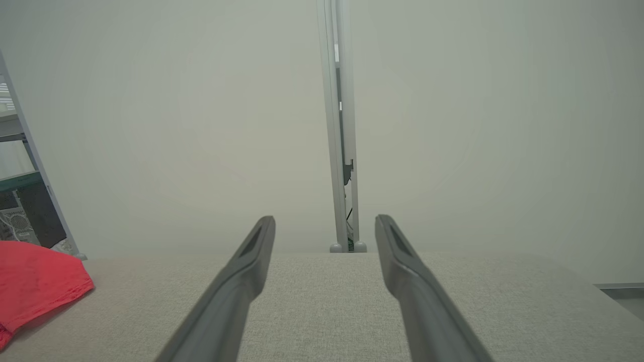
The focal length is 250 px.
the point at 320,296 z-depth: 14 inches.
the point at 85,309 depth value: 14 inches.
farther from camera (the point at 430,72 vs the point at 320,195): The point at 320,195.
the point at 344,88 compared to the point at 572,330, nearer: The point at 572,330.
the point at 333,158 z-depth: 27 inches.
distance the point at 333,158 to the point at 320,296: 17 inches.
